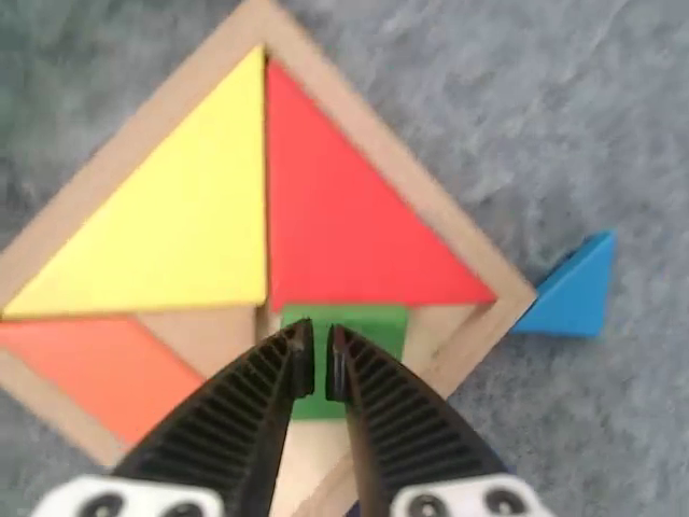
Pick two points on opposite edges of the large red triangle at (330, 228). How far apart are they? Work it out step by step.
Real span ≈ 4.5 cm
Endpoints: (270, 285), (382, 180)
Span in the image = sqrt((382 - 270)^2 + (285 - 180)^2) = 154 px
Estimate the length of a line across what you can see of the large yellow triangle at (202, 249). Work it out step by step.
Real span ≈ 4.8 cm
Endpoints: (128, 178), (259, 303)
Span in the image = sqrt((259 - 128)^2 + (303 - 178)^2) = 181 px
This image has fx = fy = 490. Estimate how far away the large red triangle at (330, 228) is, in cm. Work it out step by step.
Distance from the camera = focal length * real span / span in the image = 490 * 4.5 / 154 = 14.3 cm
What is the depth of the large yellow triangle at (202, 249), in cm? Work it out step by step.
Distance from the camera = focal length * real span / span in the image = 490 * 4.8 / 181 = 13.0 cm
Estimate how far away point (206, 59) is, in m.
0.131
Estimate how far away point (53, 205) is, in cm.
12.8
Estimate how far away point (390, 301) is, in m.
0.148
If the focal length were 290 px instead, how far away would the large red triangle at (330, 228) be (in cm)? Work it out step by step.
Distance from the camera = focal length * real span / span in the image = 290 * 4.5 / 154 = 8.5 cm
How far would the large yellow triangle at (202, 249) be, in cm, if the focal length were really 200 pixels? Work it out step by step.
Distance from the camera = focal length * real span / span in the image = 200 * 4.8 / 181 = 5.3 cm
